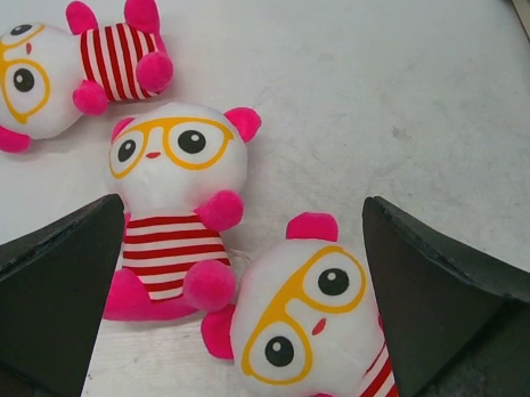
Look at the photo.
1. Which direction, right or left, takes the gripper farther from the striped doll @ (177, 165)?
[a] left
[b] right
b
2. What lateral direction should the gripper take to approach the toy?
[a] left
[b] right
a
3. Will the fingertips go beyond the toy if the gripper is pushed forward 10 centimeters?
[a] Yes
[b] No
b
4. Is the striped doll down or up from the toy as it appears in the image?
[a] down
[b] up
a
